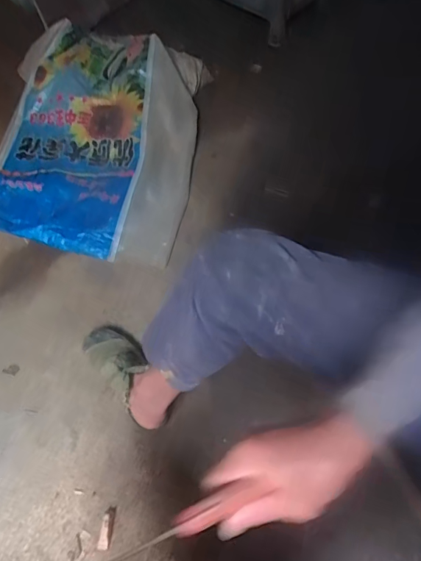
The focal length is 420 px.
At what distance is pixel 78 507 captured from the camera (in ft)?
2.55

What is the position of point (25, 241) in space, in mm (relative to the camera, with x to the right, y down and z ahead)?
(-454, -95, 1028)

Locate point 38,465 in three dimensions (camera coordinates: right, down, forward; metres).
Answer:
(-0.340, 0.367, 0.812)

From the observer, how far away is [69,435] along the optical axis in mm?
845

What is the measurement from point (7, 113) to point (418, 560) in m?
1.48

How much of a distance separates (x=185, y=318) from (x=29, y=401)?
0.49 meters

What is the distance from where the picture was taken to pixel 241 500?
327 millimetres

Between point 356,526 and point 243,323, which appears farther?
point 356,526

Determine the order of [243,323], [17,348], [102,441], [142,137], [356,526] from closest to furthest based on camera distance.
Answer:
[243,323], [356,526], [102,441], [17,348], [142,137]

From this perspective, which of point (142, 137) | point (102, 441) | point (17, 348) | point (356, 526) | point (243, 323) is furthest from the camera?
point (142, 137)

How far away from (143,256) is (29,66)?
785 millimetres

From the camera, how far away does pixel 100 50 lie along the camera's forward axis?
1.32m

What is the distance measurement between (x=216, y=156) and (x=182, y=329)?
76.6 centimetres

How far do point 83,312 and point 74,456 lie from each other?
12.37 inches

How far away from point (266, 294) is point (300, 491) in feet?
0.69

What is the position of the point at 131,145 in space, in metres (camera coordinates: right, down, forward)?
(-0.214, -0.364, 1.148)

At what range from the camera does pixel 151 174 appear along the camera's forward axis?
1136mm

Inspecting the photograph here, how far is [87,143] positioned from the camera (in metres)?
1.19

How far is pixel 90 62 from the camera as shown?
1283 mm

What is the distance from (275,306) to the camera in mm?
476

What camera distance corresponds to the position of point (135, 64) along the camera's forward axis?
1.22 meters

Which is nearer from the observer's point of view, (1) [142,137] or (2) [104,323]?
(2) [104,323]
